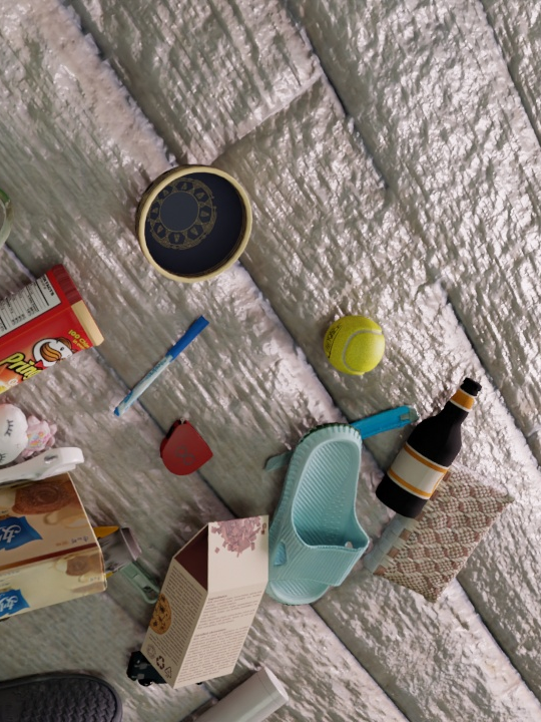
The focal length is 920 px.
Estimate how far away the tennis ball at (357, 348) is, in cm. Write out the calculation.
Edge pixels: (322, 345), (385, 345)
Real size across the view ≈ 6.9 cm
Size in pixels = 385 - 322 = 63 px
Distance from the camera = focal length × real size / size in pixels = 920 × 6.9 / 63 = 100.8 cm
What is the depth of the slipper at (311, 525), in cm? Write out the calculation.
Edge pixels: (325, 424), (316, 600)
Real size across the view ≈ 21.2 cm
Size in pixels = √((325 - 316)² + (600 - 424)²) = 176 px
Distance from the camera = focal length × real size / size in pixels = 920 × 21.2 / 176 = 110.8 cm
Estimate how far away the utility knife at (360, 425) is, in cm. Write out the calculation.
Edge pixels: (266, 460), (416, 411)
Real size across the view ≈ 18.9 cm
Size in pixels = √((416 - 266)² + (460 - 411)²) = 158 px
Distance from the camera = focal length × real size / size in pixels = 920 × 18.9 / 158 = 110.1 cm
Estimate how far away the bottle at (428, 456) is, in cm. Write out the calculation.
Edge pixels: (474, 380), (392, 510)
Real size across the view ≈ 18.6 cm
Size in pixels = √((474 - 392)² + (510 - 380)²) = 154 px
Distance from the camera = focal length × real size / size in pixels = 920 × 18.6 / 154 = 111.1 cm
